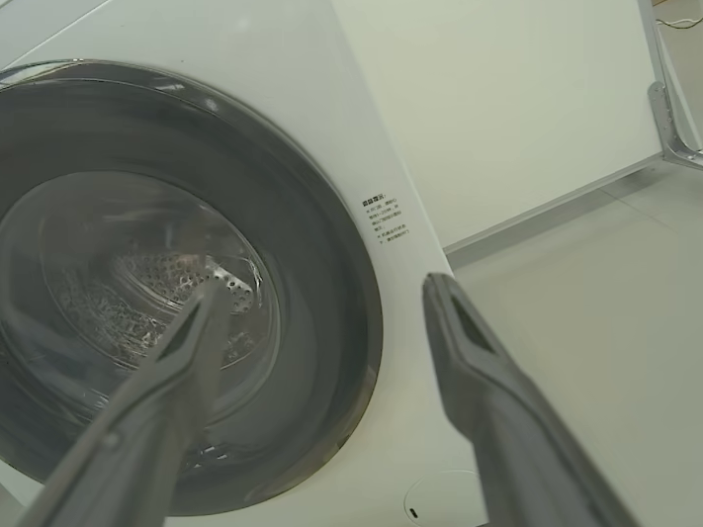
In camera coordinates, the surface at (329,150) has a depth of 41.3 centimeters.
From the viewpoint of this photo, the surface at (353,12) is 94.0 centimeters away.
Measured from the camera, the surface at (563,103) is 105.8 centimeters away.
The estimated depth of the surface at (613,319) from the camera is 85.9 centimeters.
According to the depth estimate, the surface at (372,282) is 42.3 centimeters from the camera.
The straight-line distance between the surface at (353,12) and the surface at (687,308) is 79.0 centimeters.
